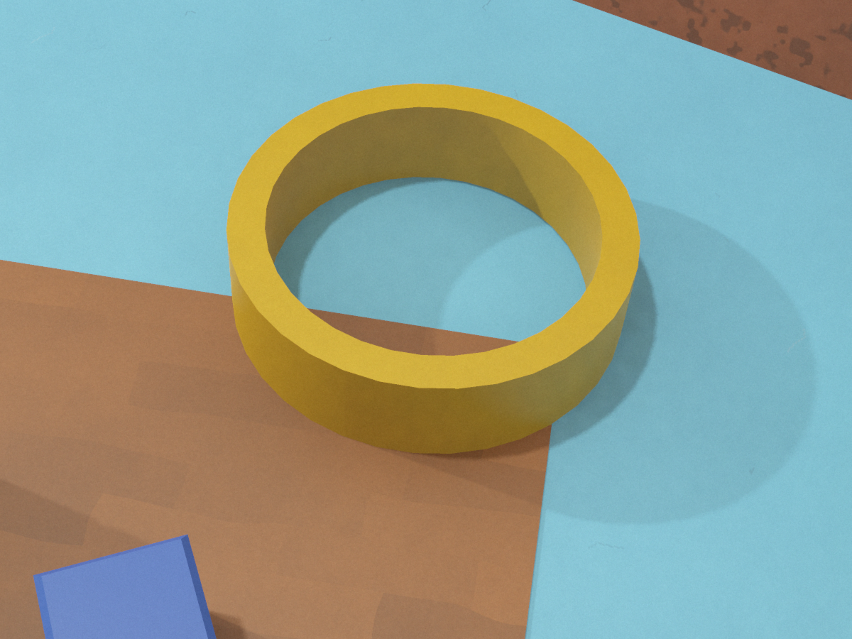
I'd like the distance from the camera to the spot at pixel (450, 215). Answer in centimeters. Round it.
About 35 cm
I need to know which of the spot at pixel (500, 385) and the spot at pixel (567, 267) is farther from the camera.
The spot at pixel (567, 267)
distance camera the spot at pixel (233, 162)
Answer in centimeters. Round it.
About 36 cm
Please tell me the depth of the spot at pixel (141, 88) as seen from the camera. Answer in centimeters. Round it.
About 38 cm
Please report the distance between the lens and the spot at pixel (471, 267). Answer in centimeters. Round it.
About 34 cm
